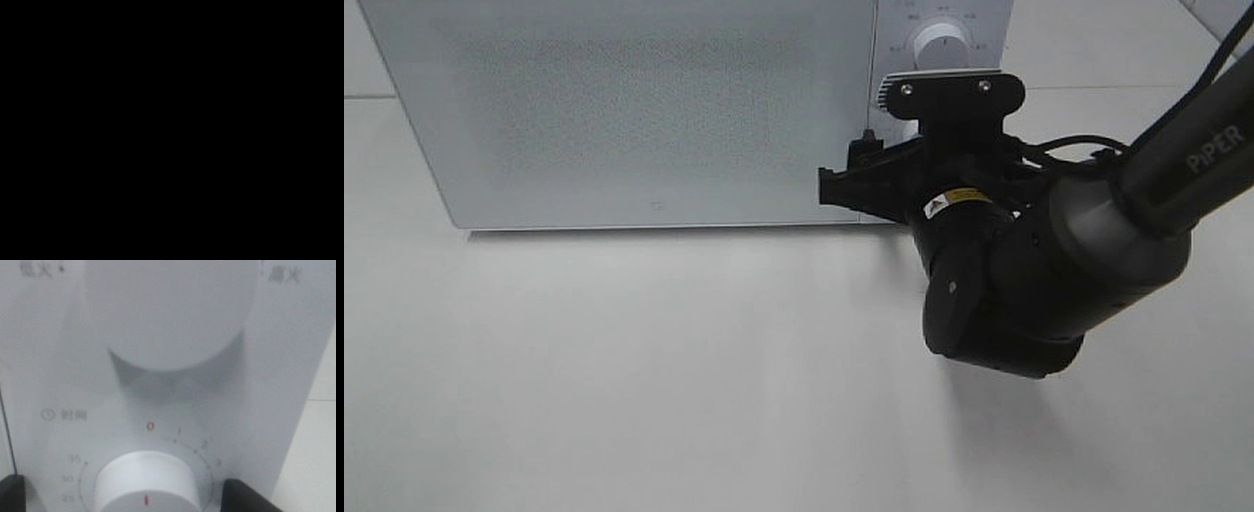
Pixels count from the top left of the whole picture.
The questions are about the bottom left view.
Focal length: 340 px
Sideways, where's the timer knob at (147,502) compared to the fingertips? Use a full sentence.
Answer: The horizontal offset in the image from the tool tip to the timer knob at (147,502) is 0.006 metres to the right.
